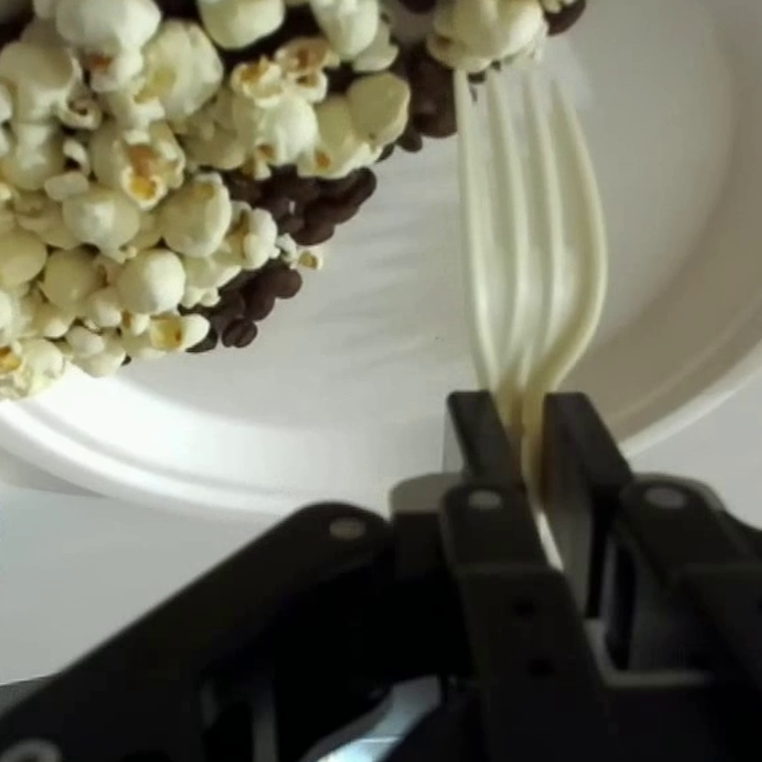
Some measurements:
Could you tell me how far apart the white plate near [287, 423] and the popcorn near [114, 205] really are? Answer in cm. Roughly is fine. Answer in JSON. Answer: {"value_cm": 12}
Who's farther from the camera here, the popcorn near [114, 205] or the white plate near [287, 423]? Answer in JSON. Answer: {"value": "white plate"}
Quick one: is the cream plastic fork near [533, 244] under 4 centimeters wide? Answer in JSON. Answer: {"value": true}
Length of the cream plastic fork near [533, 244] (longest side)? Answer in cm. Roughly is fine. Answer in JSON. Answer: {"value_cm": 6}
